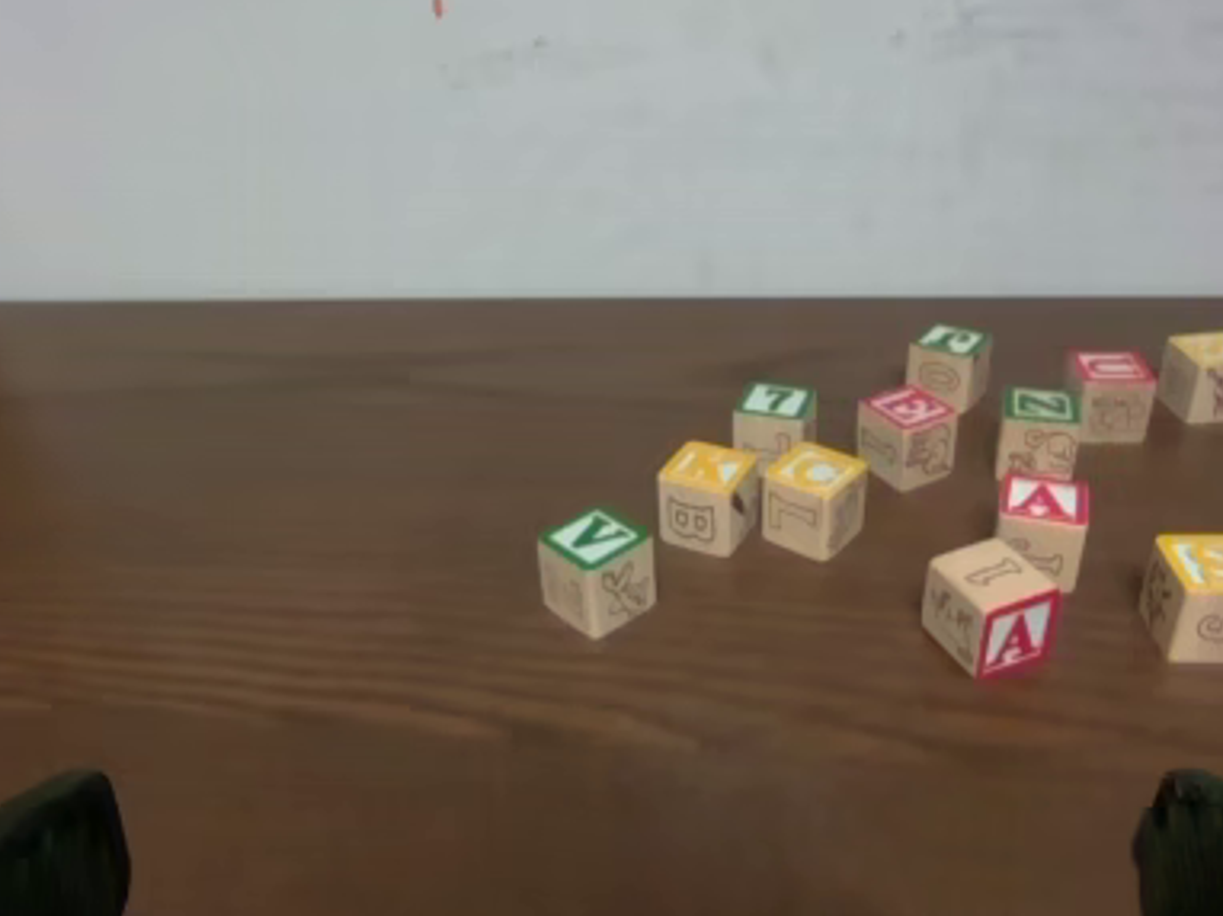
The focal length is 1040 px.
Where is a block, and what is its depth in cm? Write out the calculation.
Position in the image: (987, 600)
Endpoints: (941, 557), (1046, 662)
Size in pixels = sqrt((1046 - 941)^2 + (662 - 557)^2) = 148 px
Actual size: about 4.9 cm
Distance = focal length * actual size / size in pixels = 1040 * 4.9 / 148 = 34.4 cm
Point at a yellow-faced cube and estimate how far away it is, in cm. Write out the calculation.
Position in the image: (818, 478)
Endpoints: (796, 552), (830, 449)
Size in pixels = sqrt((830 - 796)^2 + (552 - 449)^2) = 108 px
Actual size: about 4.1 cm
Distance = focal length * actual size / size in pixels = 1040 * 4.1 / 108 = 39.5 cm
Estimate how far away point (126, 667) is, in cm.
36.6
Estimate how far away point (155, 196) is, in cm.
63.5
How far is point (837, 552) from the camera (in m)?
0.398
